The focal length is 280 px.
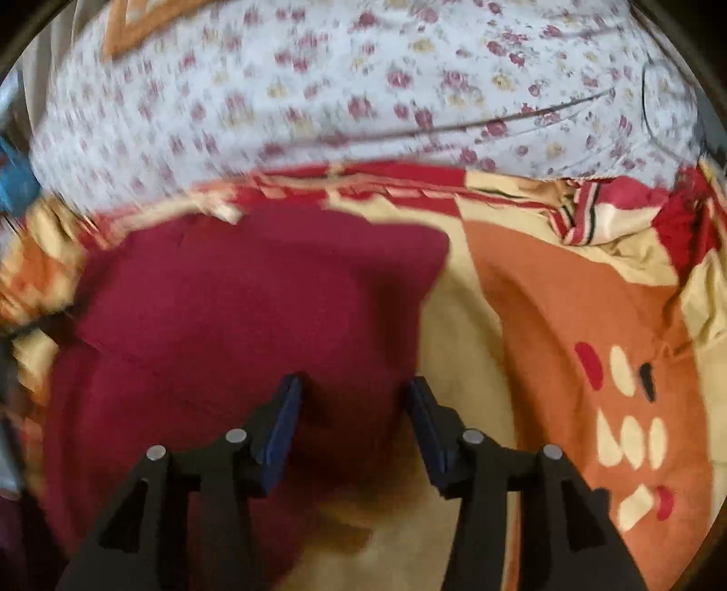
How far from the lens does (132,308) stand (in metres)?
0.179

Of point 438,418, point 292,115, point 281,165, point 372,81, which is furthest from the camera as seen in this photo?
point 281,165

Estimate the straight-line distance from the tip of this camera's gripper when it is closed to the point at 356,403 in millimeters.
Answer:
9

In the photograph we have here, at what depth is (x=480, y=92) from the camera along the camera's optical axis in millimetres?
210

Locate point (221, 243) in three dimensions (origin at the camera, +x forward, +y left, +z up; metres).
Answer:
(0.208, 0.107, 0.055)

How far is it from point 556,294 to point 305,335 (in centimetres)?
17.5

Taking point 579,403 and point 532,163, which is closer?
point 579,403

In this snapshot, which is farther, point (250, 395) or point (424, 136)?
point (424, 136)

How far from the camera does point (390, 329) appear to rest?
0.474 ft

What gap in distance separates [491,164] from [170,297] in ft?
1.141

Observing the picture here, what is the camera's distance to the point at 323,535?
0.336 feet

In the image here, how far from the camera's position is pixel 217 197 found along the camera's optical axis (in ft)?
0.978

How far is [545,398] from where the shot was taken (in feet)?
0.389

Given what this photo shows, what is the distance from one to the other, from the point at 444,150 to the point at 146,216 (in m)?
0.425

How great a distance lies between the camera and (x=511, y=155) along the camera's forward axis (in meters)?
0.247

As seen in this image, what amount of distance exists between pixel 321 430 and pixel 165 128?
17.32 inches

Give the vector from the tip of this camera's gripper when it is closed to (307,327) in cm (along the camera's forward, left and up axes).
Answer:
(1.5, 2.4, 2.8)

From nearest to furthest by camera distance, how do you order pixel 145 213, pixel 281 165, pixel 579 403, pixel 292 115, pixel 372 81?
1. pixel 579 403
2. pixel 372 81
3. pixel 292 115
4. pixel 281 165
5. pixel 145 213

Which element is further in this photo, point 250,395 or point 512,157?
point 512,157

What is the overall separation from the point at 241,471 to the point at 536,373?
14.9 cm

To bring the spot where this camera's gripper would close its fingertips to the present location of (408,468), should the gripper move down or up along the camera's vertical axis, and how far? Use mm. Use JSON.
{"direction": "down", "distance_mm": 41}

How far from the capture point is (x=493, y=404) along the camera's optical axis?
127 millimetres

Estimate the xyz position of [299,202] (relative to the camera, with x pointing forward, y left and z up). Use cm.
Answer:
(25.5, 5.1, 10.5)

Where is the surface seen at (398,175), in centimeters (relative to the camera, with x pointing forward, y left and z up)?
(27.0, -5.1, 14.4)

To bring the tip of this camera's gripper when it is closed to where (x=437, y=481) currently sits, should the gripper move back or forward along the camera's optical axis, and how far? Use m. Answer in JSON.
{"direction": "back", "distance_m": 0.060}

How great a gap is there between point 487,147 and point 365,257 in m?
0.223

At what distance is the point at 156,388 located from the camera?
136 millimetres
